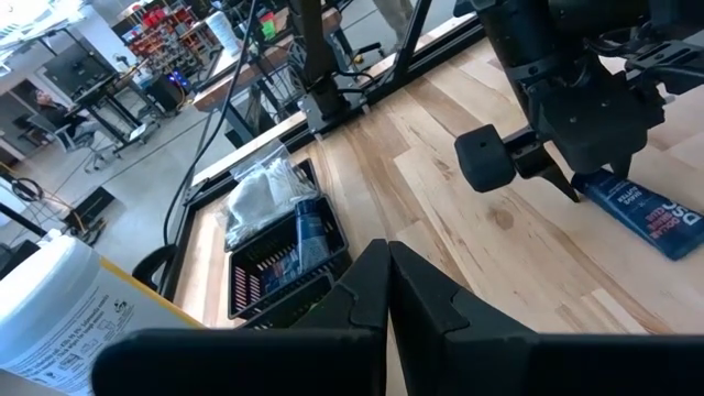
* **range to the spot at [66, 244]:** 308 millimeters
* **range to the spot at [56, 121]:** 4634 millimeters
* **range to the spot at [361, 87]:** 724 millimeters
